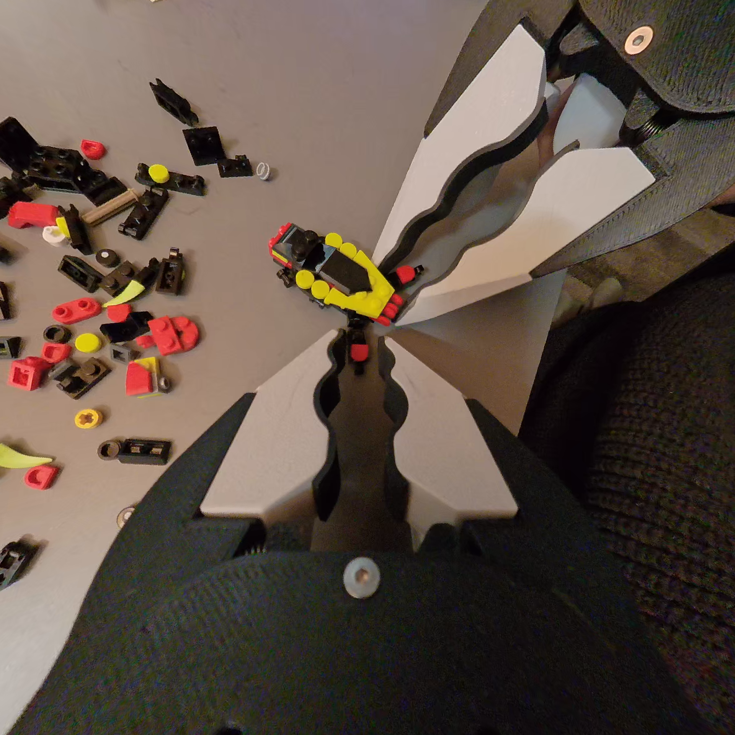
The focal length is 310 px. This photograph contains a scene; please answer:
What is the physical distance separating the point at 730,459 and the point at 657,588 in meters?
0.054

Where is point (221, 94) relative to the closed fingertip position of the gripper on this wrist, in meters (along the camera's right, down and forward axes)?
(-0.080, -0.135, 0.016)

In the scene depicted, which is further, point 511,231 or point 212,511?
point 511,231

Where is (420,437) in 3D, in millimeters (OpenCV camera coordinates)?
(14, 18, 81)

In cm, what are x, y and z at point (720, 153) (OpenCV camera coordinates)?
(9.7, -5.9, 8.4)

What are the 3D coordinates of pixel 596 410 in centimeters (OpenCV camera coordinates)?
(10.9, 2.1, 14.7)

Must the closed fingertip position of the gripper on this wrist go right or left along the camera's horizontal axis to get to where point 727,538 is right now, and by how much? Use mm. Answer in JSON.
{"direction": "right", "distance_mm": 114}

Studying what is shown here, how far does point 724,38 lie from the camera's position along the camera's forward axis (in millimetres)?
77

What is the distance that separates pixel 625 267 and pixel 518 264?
1.492 metres

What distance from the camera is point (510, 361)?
0.568 ft

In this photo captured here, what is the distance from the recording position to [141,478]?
123 mm

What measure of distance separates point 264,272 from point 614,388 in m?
0.175

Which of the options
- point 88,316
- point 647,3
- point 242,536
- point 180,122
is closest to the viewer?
point 242,536

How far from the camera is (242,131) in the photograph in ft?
0.548

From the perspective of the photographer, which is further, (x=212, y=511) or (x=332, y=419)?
(x=332, y=419)

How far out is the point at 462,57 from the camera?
0.109 m

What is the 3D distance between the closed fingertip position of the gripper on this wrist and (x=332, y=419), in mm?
43

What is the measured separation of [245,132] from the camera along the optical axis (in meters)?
0.167

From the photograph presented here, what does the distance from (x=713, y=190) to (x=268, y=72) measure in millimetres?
218

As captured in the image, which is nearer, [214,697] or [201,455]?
[214,697]

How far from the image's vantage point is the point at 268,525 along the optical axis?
2.47 inches

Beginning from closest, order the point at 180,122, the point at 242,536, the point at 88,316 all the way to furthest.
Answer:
the point at 242,536 → the point at 88,316 → the point at 180,122

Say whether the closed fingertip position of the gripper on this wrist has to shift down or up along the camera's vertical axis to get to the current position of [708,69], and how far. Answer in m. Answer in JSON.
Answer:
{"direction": "up", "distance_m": 0.062}

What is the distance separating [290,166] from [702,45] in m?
0.159

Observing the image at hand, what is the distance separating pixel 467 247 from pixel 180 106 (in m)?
0.159

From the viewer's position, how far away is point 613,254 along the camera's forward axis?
47.34 inches

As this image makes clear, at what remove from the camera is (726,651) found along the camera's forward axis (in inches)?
3.42
